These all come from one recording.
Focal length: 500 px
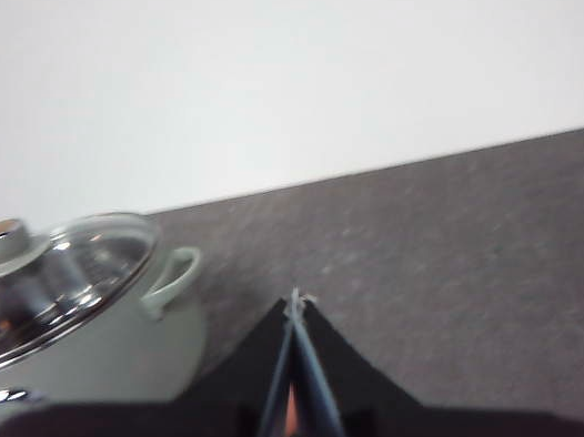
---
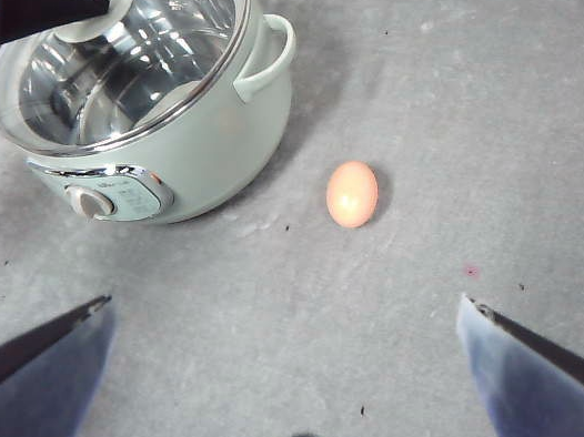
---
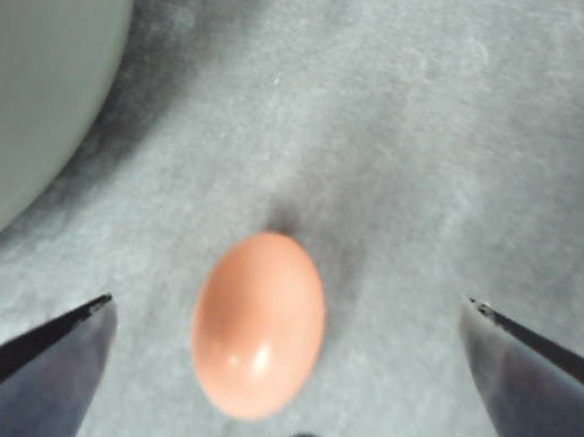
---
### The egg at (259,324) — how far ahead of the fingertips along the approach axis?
1.3 centimetres.

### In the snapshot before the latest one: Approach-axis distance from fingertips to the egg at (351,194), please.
26.3 centimetres.

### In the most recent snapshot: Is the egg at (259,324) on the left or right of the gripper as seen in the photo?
Left.

